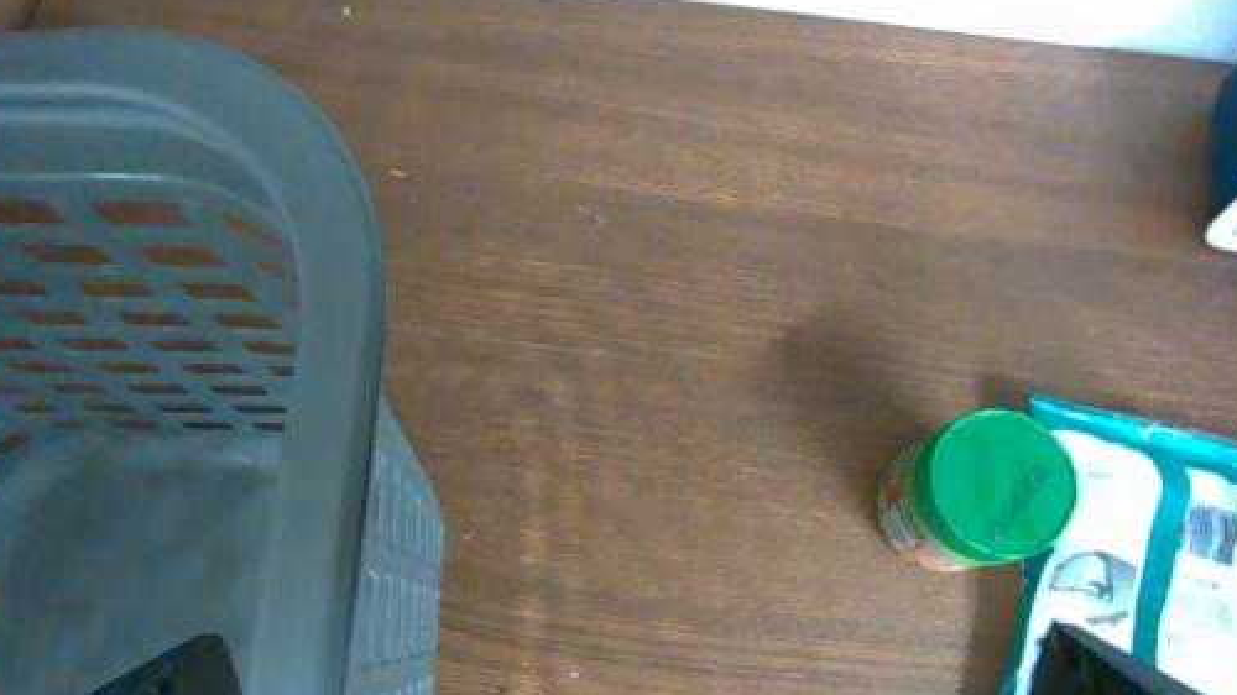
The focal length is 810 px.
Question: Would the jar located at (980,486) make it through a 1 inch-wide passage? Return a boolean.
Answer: False

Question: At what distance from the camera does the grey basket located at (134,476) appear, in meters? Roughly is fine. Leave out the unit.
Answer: 0.41

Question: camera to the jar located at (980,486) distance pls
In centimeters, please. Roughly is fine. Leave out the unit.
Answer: 35

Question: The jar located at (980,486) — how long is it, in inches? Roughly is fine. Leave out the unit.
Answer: 4

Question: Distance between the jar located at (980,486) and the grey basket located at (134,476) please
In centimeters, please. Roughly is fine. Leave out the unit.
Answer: 42

